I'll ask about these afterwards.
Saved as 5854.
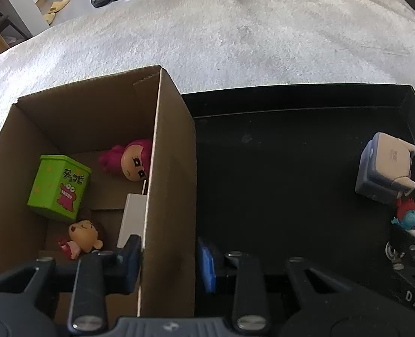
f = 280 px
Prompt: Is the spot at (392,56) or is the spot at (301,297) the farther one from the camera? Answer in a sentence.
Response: The spot at (392,56) is more distant.

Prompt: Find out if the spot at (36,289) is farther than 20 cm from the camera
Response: no

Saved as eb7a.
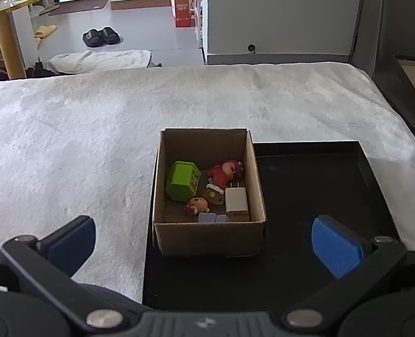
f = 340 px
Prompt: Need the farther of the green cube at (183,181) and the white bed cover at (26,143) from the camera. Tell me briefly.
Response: The white bed cover.

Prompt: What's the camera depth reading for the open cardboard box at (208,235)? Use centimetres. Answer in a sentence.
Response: Its depth is about 46.5 cm.

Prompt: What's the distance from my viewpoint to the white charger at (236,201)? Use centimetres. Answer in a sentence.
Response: It's 57.1 cm away.

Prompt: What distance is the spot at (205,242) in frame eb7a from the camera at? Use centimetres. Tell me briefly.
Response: 47.8 cm.

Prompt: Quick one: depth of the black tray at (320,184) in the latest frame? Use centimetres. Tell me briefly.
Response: Depth: 63.2 cm.

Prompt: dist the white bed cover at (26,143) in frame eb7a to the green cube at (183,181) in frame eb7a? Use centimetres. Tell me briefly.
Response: Close to 43.2 cm.

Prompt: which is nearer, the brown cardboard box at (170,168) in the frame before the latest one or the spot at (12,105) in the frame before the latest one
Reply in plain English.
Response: Closer: the brown cardboard box at (170,168) in the frame before the latest one

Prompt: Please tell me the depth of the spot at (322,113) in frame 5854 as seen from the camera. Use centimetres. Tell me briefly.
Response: About 27.4 cm.

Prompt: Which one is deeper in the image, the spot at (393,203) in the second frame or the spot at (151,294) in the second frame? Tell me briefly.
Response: The spot at (393,203) in the second frame.

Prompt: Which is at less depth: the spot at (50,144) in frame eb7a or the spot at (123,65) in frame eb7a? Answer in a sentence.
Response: The spot at (50,144) in frame eb7a is closer.

